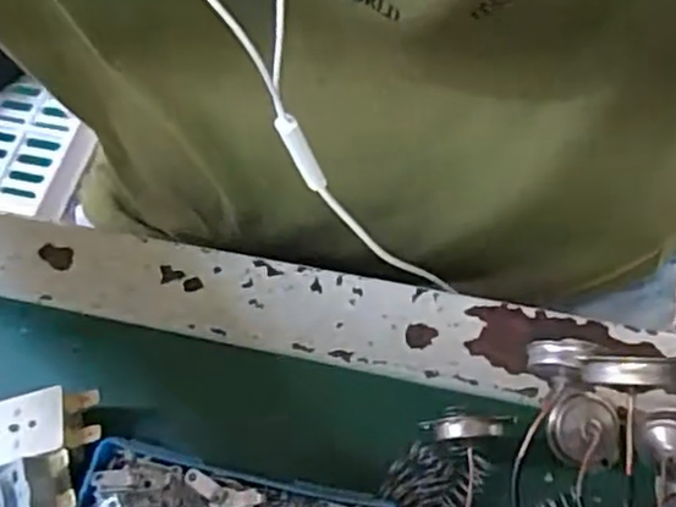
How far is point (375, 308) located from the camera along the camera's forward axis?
0.324 meters

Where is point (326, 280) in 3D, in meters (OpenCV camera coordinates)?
(-0.004, 0.012, 0.334)

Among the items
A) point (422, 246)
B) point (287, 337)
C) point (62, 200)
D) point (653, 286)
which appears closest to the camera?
point (287, 337)

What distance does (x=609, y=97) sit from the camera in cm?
26.3

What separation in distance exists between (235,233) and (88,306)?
75 millimetres

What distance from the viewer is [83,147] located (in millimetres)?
653

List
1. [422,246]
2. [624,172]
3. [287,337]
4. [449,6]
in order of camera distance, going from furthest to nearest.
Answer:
[422,246] > [287,337] > [624,172] > [449,6]

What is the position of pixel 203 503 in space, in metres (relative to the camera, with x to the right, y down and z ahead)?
(-0.047, 0.089, 0.281)

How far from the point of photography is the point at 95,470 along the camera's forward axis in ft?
0.951

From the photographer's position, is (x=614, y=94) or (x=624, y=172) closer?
(x=614, y=94)

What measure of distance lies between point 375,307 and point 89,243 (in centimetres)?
13.3

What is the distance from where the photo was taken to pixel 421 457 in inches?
11.43

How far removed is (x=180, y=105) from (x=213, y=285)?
0.245 ft

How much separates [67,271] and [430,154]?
16.7 centimetres

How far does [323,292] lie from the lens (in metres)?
0.332

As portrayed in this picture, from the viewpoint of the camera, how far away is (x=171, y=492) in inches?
11.16

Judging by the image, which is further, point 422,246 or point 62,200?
point 62,200

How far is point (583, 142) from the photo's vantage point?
0.287 meters

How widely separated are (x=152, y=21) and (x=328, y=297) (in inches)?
4.90

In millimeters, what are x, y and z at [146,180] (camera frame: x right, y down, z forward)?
(-99, -37, 426)

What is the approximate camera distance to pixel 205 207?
387 millimetres

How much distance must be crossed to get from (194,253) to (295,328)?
59 mm

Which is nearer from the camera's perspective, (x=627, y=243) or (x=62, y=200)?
(x=627, y=243)
